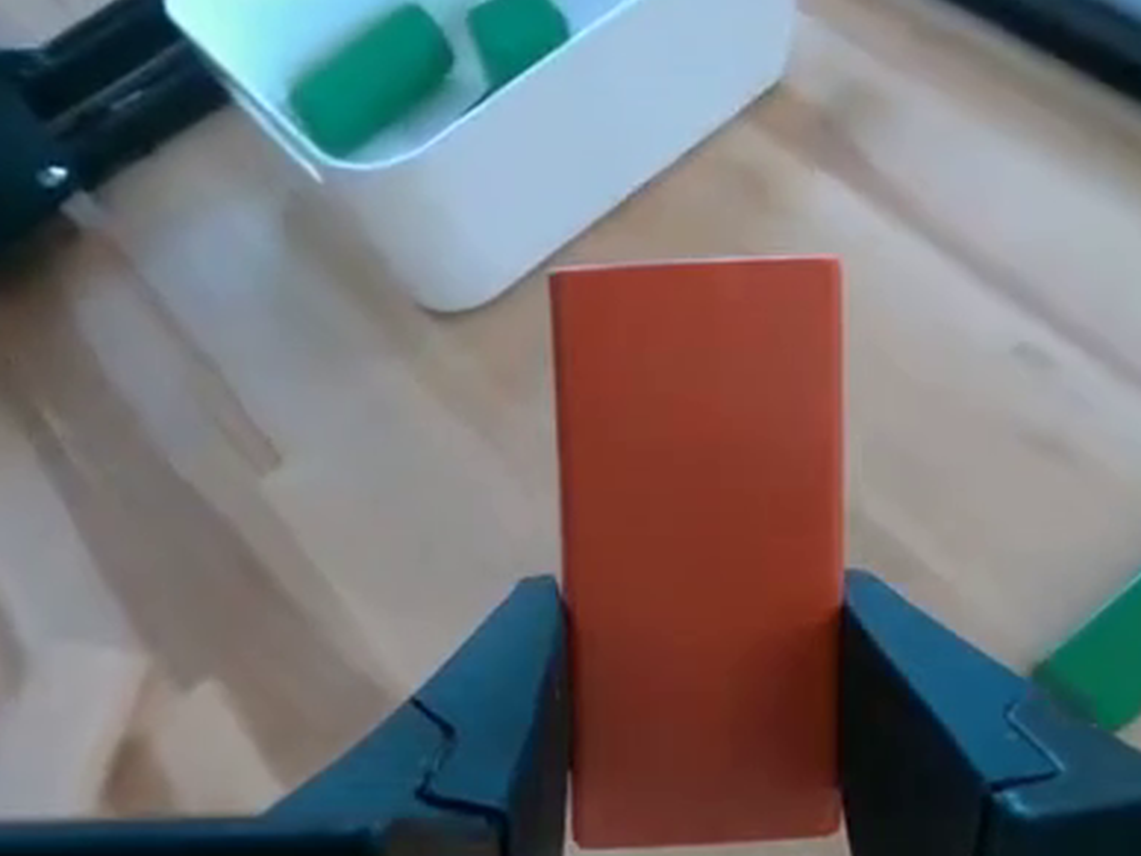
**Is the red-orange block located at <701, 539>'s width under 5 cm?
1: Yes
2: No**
1: Yes

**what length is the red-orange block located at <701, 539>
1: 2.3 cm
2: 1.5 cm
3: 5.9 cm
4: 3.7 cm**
3: 5.9 cm

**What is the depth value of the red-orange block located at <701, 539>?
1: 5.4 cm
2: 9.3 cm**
2: 9.3 cm

